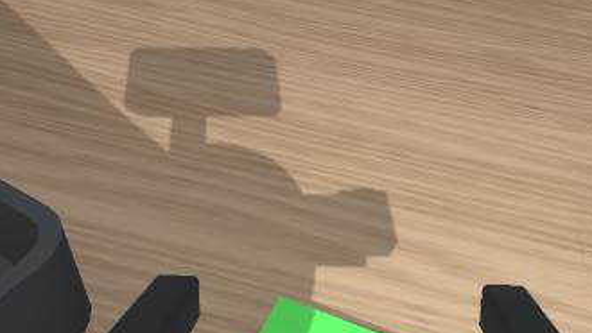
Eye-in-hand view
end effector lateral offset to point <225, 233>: Left: 6.0 centimeters
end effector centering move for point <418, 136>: Right: 4.8 centimeters, up: 0.9 centimeters
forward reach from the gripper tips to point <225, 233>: 13.3 centimeters
